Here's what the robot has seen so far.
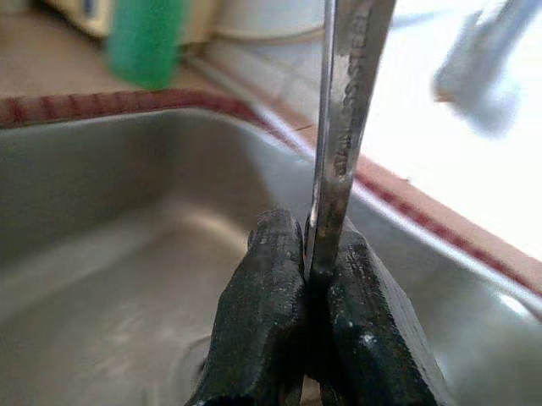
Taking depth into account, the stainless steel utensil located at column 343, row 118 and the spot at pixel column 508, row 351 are 12.5 inches apart.
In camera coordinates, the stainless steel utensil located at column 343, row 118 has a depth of 2.3 inches.
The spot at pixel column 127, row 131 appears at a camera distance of 11.6 inches.
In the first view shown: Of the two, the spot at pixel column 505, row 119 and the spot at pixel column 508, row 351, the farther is the spot at pixel column 505, row 119.
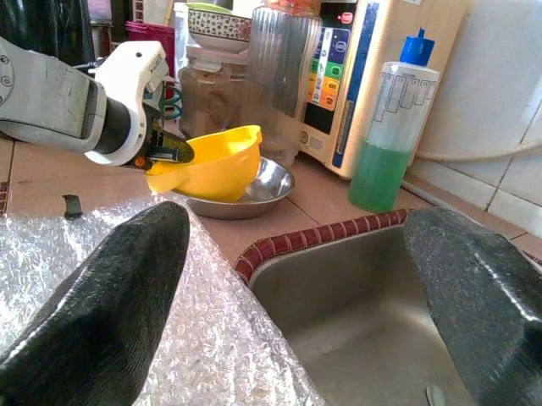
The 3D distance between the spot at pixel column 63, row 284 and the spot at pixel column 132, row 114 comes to 9.5 inches.
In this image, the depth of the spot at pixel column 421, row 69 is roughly 13.9 inches.
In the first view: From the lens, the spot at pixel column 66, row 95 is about 9.9 inches away.
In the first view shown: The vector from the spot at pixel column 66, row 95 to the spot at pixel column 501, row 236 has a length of 16.9 inches.
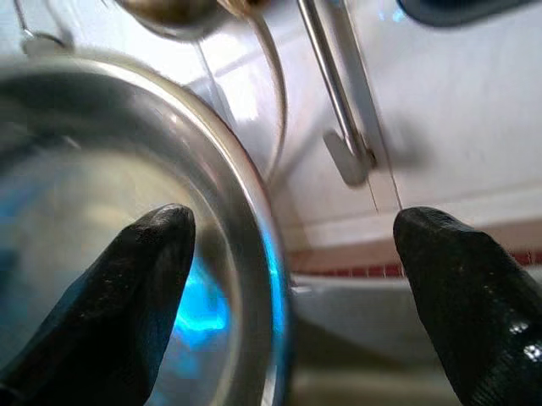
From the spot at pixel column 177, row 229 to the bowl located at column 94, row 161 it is 2.5 inches.
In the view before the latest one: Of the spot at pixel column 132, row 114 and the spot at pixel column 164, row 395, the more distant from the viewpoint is the spot at pixel column 132, row 114.
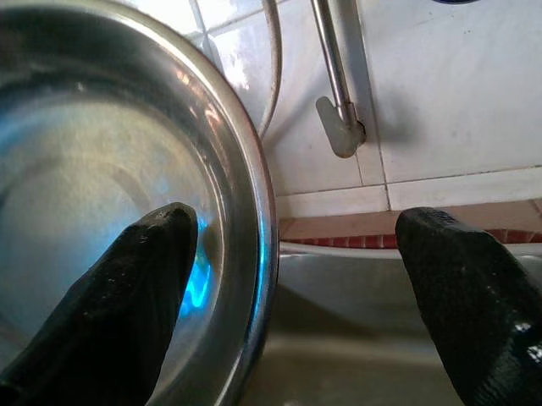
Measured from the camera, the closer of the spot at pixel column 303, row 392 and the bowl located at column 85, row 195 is the bowl located at column 85, row 195.
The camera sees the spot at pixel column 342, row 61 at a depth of 15.3 inches.
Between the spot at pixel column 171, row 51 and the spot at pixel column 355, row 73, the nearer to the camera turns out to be the spot at pixel column 171, row 51.
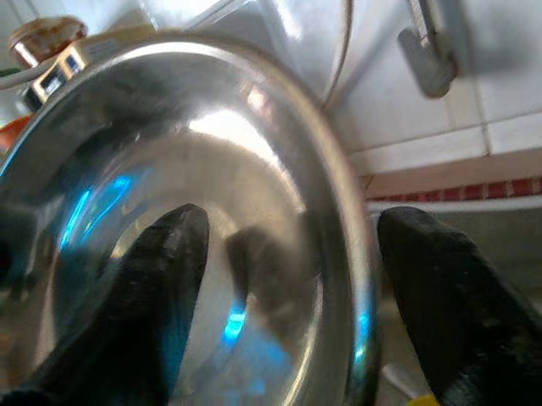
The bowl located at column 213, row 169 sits 5.4 inches from the camera.
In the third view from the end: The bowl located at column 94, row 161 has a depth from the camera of 5.1 inches.
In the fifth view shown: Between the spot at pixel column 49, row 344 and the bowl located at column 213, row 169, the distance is 4.4 inches.
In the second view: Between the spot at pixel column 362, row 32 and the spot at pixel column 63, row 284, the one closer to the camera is the spot at pixel column 63, row 284.
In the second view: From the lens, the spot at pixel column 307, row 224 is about 14.8 inches away.
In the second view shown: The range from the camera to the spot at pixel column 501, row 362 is 2.5 inches.
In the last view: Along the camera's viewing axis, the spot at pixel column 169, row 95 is 5.4 inches out.
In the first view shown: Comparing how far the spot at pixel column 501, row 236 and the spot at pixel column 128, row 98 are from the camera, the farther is the spot at pixel column 501, row 236.
